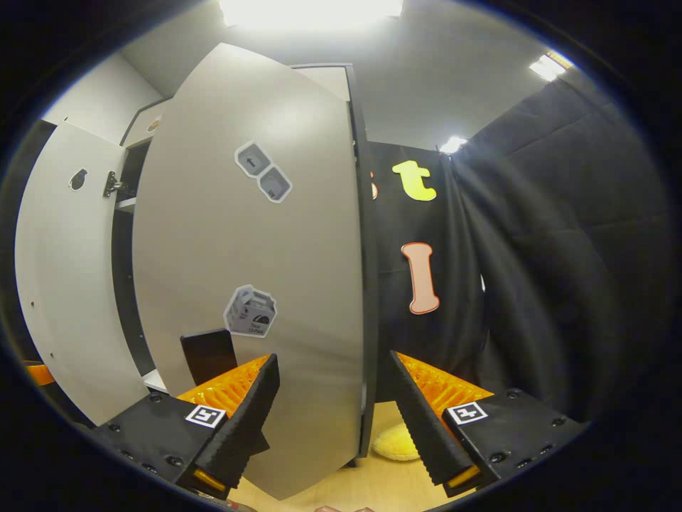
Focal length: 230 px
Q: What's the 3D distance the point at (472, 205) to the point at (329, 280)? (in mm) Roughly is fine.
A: The 3D distance between the point at (472, 205) and the point at (329, 280) comes to 1019 mm.
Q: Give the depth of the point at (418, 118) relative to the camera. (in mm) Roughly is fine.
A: The distance from the camera to the point at (418, 118) is 1201 mm.
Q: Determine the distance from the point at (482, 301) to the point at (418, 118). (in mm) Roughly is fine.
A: The straight-line distance between the point at (482, 301) and the point at (418, 118) is 1328 mm.
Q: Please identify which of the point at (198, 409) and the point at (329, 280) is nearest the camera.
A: Weighing the point at (198, 409) against the point at (329, 280) for camera distance, the nearer is the point at (198, 409).
